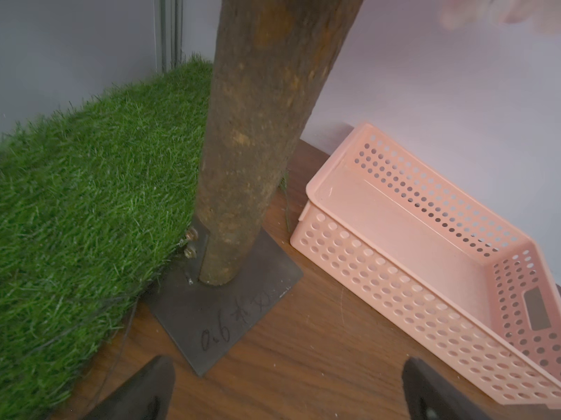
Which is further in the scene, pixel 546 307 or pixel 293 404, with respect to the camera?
pixel 546 307

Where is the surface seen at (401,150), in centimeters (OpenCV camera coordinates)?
(20.7, -9.5, 40.2)

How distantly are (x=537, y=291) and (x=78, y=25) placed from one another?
29.15 inches

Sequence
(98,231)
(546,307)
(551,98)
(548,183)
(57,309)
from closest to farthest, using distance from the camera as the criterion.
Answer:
(57,309) → (98,231) → (546,307) → (551,98) → (548,183)

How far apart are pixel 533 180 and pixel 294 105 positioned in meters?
0.543

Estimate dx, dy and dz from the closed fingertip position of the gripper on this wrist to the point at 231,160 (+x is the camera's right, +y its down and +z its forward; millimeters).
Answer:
(-27, -77, 30)

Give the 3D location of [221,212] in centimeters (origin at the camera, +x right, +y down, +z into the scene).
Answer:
(-3.8, 0.2, 15.4)

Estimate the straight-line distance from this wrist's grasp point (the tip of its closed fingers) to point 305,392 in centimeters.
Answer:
15.7

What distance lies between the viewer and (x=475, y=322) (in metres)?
0.226

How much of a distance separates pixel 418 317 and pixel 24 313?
13.69 inches

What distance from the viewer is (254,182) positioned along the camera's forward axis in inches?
5.29

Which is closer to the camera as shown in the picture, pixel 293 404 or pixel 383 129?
pixel 293 404

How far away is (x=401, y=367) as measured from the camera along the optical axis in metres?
0.265

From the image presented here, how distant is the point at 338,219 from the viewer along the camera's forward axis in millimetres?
248

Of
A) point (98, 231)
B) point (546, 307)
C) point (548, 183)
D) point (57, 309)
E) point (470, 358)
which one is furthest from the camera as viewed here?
point (548, 183)

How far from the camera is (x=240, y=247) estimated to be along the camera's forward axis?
0.628ft

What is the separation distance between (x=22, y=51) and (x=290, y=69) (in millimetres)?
402

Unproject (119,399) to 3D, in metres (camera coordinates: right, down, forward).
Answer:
(-0.047, 0.051, 0.067)

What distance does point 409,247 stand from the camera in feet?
1.316

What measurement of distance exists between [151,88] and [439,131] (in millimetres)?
475

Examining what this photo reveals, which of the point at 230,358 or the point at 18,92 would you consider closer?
the point at 230,358

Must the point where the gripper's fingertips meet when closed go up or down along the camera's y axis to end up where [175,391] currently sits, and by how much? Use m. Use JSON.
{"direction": "down", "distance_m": 0.076}

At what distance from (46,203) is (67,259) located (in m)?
0.052

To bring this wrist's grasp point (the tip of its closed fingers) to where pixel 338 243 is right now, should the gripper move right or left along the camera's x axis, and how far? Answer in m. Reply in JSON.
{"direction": "right", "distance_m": 0.064}

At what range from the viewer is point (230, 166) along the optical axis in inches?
4.95

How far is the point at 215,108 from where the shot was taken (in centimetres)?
11.1

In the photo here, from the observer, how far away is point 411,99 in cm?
40.4
